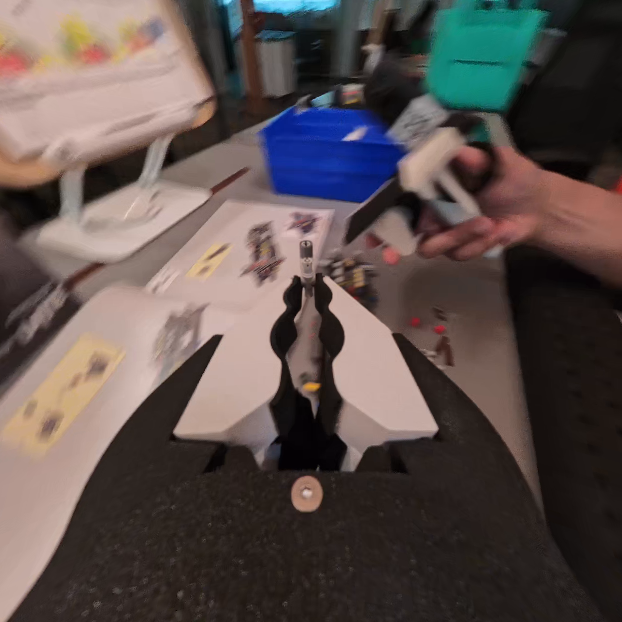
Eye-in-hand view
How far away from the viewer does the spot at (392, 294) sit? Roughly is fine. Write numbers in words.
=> Thirty-two centimetres.
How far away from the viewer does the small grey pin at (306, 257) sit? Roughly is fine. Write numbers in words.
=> Fourteen centimetres.
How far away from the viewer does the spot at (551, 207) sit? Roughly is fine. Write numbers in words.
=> Twenty-six centimetres.
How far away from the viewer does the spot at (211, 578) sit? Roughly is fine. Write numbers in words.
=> Four centimetres.
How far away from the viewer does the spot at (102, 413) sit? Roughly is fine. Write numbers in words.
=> Twenty-one centimetres.
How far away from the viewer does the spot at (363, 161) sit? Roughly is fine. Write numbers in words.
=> Forty-two centimetres.
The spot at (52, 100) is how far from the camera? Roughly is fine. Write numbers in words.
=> Twenty-six centimetres.
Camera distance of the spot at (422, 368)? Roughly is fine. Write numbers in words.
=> Eight centimetres.
